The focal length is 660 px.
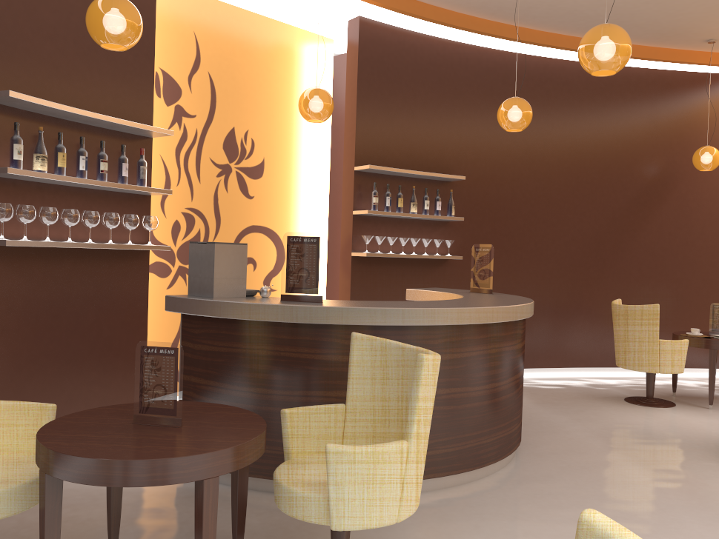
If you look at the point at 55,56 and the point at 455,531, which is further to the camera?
the point at 55,56

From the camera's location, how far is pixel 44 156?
417 centimetres

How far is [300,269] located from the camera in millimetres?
3920

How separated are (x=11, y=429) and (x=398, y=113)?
5.03 meters

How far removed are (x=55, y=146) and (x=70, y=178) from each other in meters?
0.25

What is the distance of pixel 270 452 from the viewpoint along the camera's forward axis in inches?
148

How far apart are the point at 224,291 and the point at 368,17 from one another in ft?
13.4

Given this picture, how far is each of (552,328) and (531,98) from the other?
2.75 meters

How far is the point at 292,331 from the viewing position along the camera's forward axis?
3.73 metres

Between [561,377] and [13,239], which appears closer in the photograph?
[13,239]

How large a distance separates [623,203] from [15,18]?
671 centimetres

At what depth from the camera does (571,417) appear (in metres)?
5.86

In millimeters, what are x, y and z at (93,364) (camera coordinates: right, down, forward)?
(-1917, 685, 4750)

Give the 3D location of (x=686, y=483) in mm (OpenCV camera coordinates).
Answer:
(2087, 1368, 4174)

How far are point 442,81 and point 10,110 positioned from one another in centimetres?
453

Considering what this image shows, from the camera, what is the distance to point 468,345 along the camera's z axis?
13.0 feet

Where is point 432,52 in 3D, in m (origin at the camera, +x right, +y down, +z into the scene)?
(0.80, -2.36, 7.15)

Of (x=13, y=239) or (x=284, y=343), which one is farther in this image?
(x=13, y=239)

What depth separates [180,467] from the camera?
2.27 meters

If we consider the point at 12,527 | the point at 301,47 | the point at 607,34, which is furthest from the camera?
the point at 301,47

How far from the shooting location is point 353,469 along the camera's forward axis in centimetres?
245

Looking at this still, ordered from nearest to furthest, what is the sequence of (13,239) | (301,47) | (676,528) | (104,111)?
(676,528)
(13,239)
(104,111)
(301,47)

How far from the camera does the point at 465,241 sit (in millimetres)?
7437
